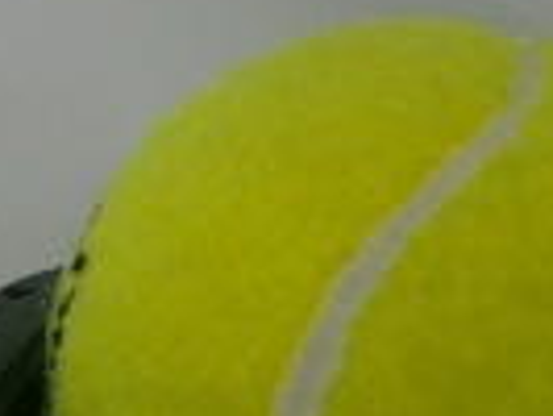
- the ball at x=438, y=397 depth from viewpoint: 5.7 centimetres
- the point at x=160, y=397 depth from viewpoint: 6.2 centimetres
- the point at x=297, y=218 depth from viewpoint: 6.1 centimetres
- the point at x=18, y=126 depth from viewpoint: 12.8 centimetres
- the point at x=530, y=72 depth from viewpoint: 6.8 centimetres
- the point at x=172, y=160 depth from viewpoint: 6.9 centimetres
